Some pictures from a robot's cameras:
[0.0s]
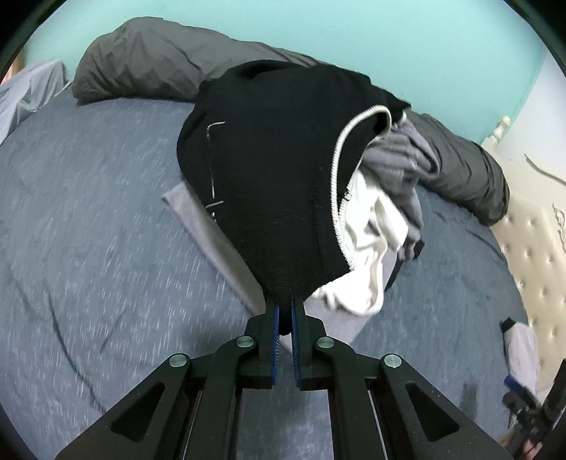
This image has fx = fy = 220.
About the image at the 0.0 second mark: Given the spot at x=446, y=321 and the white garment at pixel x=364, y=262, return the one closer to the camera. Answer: Of the two, the spot at x=446, y=321 and the white garment at pixel x=364, y=262, the one nearest the camera is the white garment at pixel x=364, y=262.
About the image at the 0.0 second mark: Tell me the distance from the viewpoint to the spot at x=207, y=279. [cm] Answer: From the look of it, the spot at x=207, y=279 is 22.9cm from the camera.
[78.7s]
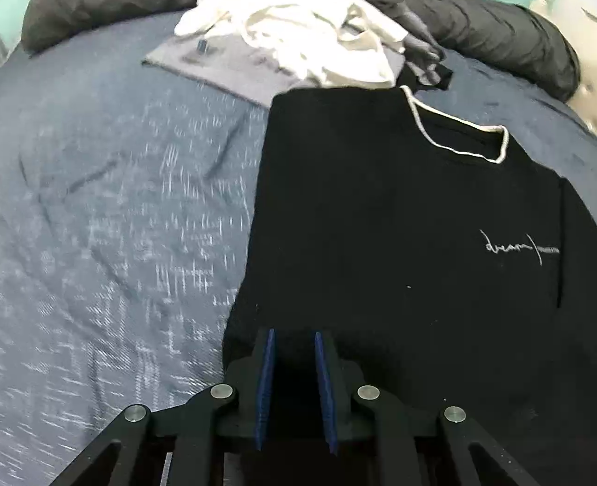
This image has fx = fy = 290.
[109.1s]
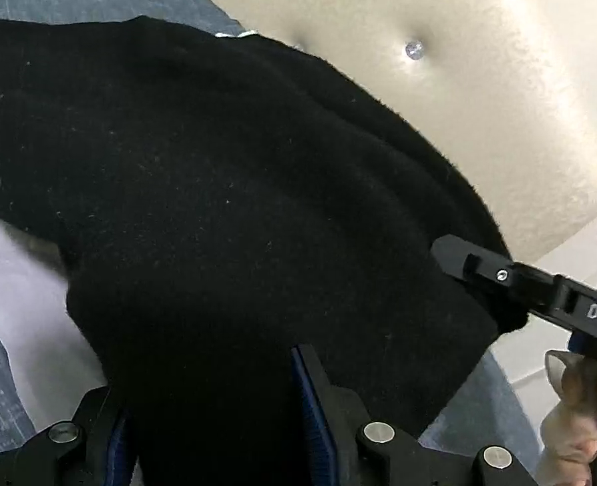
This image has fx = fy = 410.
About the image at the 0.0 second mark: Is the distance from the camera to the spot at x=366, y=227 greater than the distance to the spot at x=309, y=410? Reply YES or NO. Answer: YES
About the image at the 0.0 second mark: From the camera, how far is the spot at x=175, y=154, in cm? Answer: The distance between the lens and the spot at x=175, y=154 is 32.5cm.
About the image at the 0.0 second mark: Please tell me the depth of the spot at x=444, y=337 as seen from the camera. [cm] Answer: From where the picture was taken, the spot at x=444, y=337 is about 30.5cm away.
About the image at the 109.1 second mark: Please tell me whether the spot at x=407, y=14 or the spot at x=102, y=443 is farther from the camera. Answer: Checking the spot at x=407, y=14 against the spot at x=102, y=443, the farther from the camera turns out to be the spot at x=407, y=14.
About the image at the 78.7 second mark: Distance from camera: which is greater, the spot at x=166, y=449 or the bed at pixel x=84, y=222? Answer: Seen from the camera, of the spot at x=166, y=449 and the bed at pixel x=84, y=222 the further one is the bed at pixel x=84, y=222.
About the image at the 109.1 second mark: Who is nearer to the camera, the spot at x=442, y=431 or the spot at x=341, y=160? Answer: Comparing how far the spot at x=442, y=431 and the spot at x=341, y=160 are from the camera, the nearer is the spot at x=341, y=160.
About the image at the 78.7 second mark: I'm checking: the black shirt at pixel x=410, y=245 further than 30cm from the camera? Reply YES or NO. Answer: NO
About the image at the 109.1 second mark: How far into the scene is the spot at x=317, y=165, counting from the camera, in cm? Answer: Seen from the camera, the spot at x=317, y=165 lies at a depth of 17.9cm.
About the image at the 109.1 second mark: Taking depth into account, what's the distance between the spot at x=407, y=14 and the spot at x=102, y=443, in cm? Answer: The estimated distance from the spot at x=102, y=443 to the spot at x=407, y=14 is 43.6cm.
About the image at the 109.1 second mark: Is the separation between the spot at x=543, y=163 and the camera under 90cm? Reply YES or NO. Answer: YES
